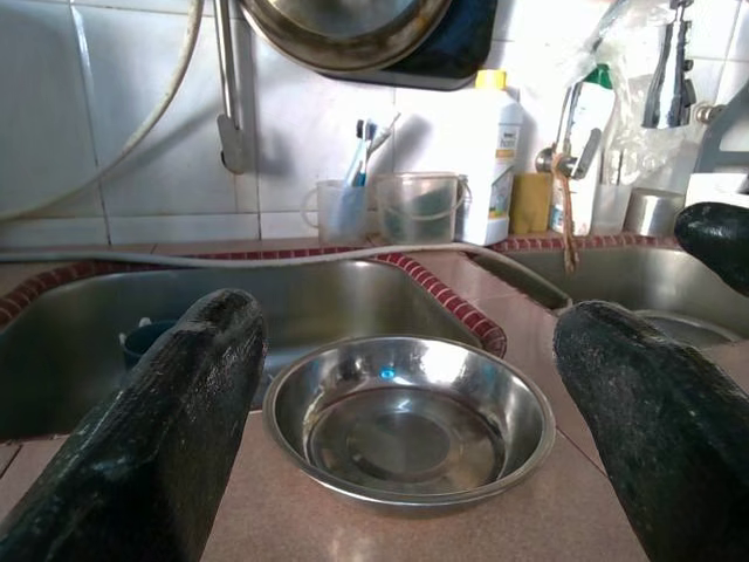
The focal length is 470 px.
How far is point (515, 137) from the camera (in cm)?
63.5
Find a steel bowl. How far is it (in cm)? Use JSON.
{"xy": [404, 424], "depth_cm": 27.5}
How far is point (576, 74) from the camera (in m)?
0.679
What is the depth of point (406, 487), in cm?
22.9
